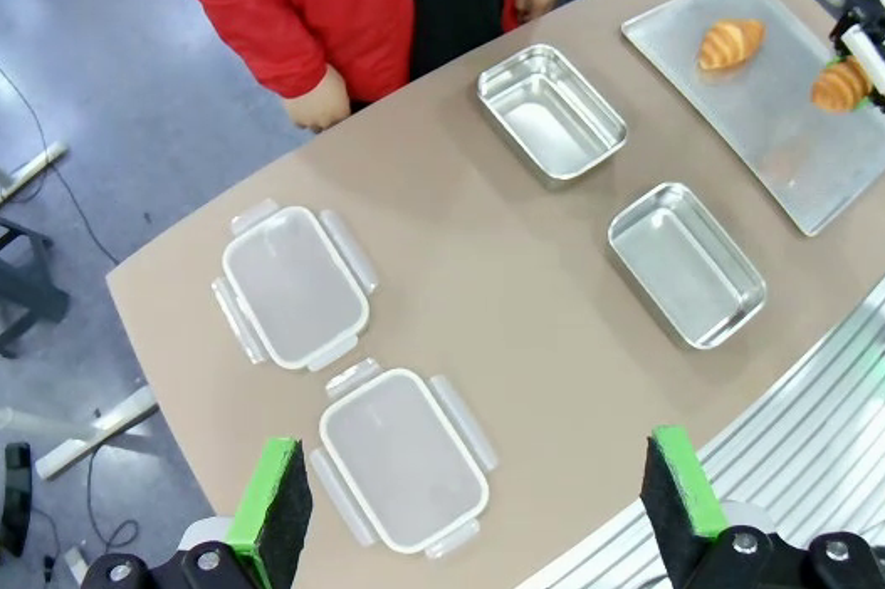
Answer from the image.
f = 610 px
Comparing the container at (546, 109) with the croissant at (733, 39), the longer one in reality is the container.
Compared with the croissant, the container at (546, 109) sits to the left in the photo.
